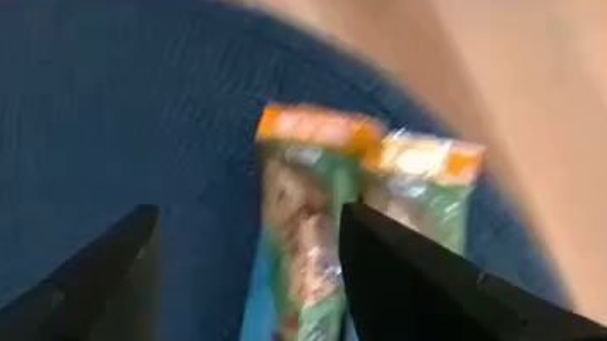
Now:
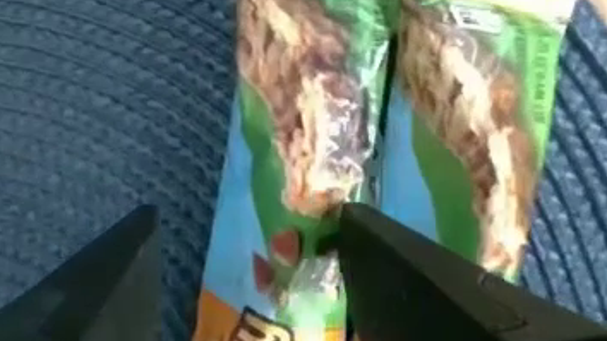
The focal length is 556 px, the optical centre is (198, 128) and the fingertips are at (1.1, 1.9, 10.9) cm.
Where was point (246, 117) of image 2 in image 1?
[266, 243]
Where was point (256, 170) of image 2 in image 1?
[273, 275]
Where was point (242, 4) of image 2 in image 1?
[265, 174]
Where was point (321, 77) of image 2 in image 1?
[313, 218]
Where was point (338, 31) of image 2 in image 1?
[324, 191]
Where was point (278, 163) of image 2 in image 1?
[287, 270]
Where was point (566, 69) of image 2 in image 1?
[469, 219]
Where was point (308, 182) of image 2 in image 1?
[306, 282]
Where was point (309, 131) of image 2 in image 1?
[306, 251]
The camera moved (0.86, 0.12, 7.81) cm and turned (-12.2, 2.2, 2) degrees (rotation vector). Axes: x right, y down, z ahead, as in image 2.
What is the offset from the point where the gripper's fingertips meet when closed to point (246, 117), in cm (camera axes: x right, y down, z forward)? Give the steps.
Same point in image 1: (266, 243)
Lens distortion: small
With the camera's turn undone = (266, 243) rotated by (12.2, -2.2, -2) degrees = (245, 121)
Shift in y = 121 − 117 = 4 px, too small to triangulate
Depth by eye ≈ 10.9 cm
Right of the camera = (x − centre x) × depth ÷ focal length = (246 − 198) × 10.9 ÷ 556 = 0.9 cm
Down from the camera = (y − centre y) × depth ÷ focal length = (117 − 128) × 10.9 ÷ 556 = -0.2 cm
From the fingertips = (right, down, depth) − fingertips = (0.9, -0.2, 10.9) − (1.1, 1.9, 10.9) = (-0.2, -2.1, 0.0) cm
Would closing now pinch that exact spot? no
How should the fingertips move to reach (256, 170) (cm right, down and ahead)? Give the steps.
Same point in image 1: (273, 275)
Lens distortion: small, but there's too little parallax to triangulate reliably
Depth by eye ≈ 10.8 cm
Right of the camera = (x − centre x) × depth ÷ focal length = (256 − 198) × 10.8 ÷ 556 = 1.1 cm
Down from the camera = (y − centre y) × depth ÷ focal length = (170 − 128) × 10.8 ÷ 556 = 0.8 cm
From the fingertips = (right, down, depth) − fingertips = (1.1, 0.8, 10.8) − (1.1, 1.9, 10.9) = (0.0, -1.1, -0.1) cm
Would closing now pinch that exact spot? maybe
